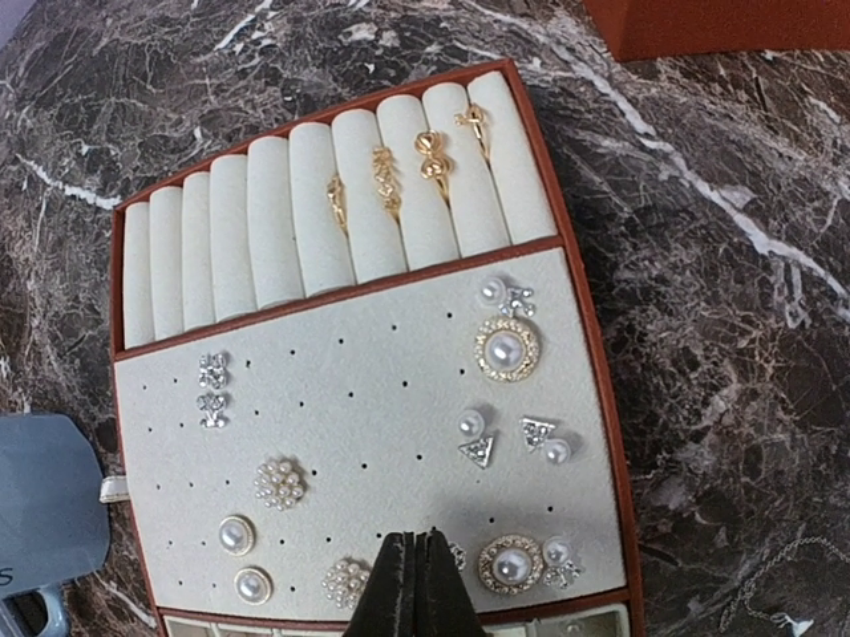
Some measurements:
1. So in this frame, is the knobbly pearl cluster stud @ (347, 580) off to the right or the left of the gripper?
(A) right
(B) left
B
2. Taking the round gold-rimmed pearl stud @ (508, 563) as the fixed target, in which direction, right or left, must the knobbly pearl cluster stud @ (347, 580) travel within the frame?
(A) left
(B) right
B
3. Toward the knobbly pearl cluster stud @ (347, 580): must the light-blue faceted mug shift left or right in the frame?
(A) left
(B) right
B
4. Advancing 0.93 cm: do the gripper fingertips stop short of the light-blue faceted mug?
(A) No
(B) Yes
B
